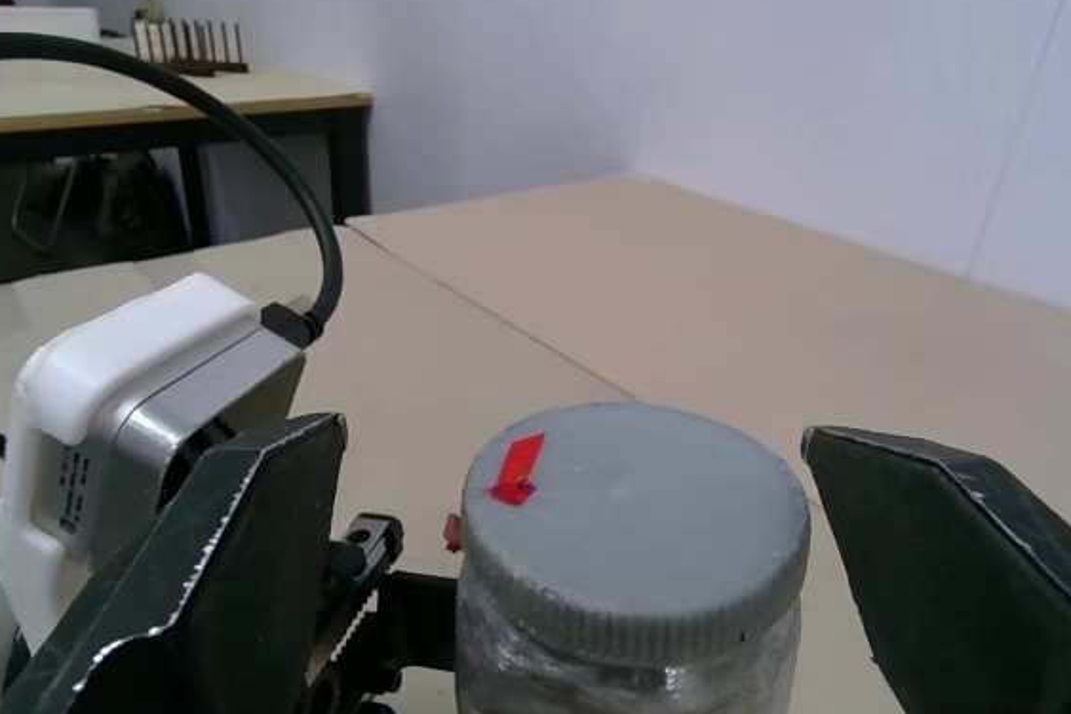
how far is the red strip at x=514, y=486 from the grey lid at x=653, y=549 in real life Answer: Somewhere around 0.020 metres.
